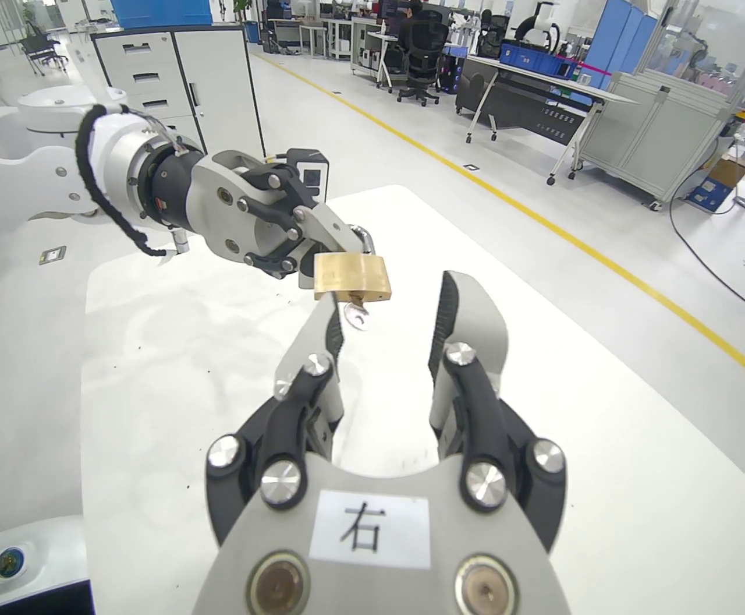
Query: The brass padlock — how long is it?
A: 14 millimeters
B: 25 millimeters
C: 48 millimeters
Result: C
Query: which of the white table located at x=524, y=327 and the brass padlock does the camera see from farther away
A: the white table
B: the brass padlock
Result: A
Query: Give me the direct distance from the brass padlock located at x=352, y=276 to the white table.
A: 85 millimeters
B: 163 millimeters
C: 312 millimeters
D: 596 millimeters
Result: C
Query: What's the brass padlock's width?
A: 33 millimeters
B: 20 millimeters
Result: A
